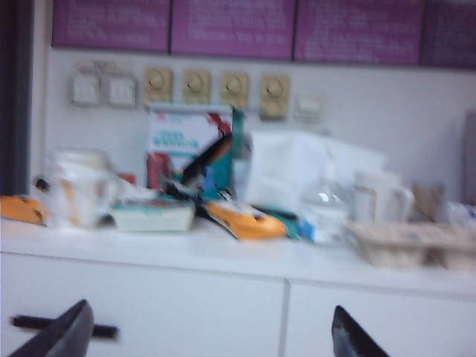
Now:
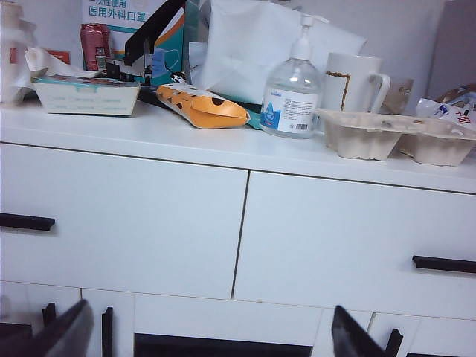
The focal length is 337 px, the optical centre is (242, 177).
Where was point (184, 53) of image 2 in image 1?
[230, 170]
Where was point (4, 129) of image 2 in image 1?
[88, 248]
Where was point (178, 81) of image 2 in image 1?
[225, 197]
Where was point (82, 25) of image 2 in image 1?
[149, 155]
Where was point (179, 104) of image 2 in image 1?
[225, 220]
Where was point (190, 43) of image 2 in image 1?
[235, 161]
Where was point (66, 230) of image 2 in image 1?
[127, 338]
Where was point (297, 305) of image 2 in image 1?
out of view
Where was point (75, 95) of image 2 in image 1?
[143, 218]
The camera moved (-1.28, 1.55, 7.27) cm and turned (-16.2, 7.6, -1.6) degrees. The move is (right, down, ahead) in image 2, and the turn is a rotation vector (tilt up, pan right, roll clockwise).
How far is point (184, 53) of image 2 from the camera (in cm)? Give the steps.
Same point in image 1: (230, 170)
Lens distortion: small
Without the rotation = (230, 170) rotated by (16.2, -7.6, 1.6) degrees = (184, 69)
Parallax in y = 69 - 53 = 16 px
Pixels from centre = 69 - 177 = -108 px
Depth = (focal length * move down - pixels from centre * move ahead) / parallax = (337 * 1.55 - (-108) * 7.27) / 16 = (522.35 - (-785.16)) / 16 = 1307.51 / 16 = 81.7 cm
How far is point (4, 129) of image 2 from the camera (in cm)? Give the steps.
Same point in image 1: (88, 248)
Lens distortion: small
Without the rotation = (88, 248) rotated by (16.2, -7.6, 1.6) degrees = (33, 148)
Parallax in x = 33 - 4 = 29 px
Pixels from centre = 33 - 242 = -209 px
Depth = (focal length * move right - pixels from centre * move ahead) / parallax = (337 * (-1.28) - (-209) * 7.27) / 29 = (-431.36 - (-1519.43)) / 29 = 1088.07 / 29 = 37.5 cm
